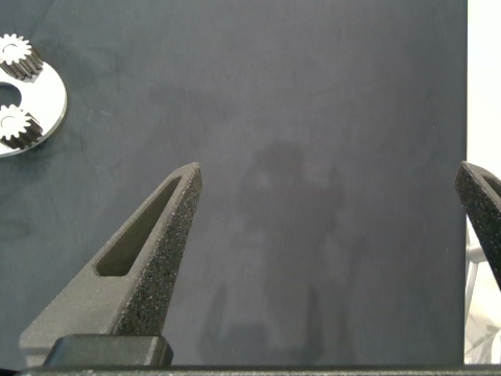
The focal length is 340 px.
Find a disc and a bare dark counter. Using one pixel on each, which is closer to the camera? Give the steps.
Disc: at (52, 104), depth ~ 39.2 cm
Bare dark counter: at (304, 124), depth ~ 46.3 cm
Comparison: 39.2 < 46.3
Closer to the camera: disc
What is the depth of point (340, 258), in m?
0.415
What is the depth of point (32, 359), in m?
0.067
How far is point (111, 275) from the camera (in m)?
0.082
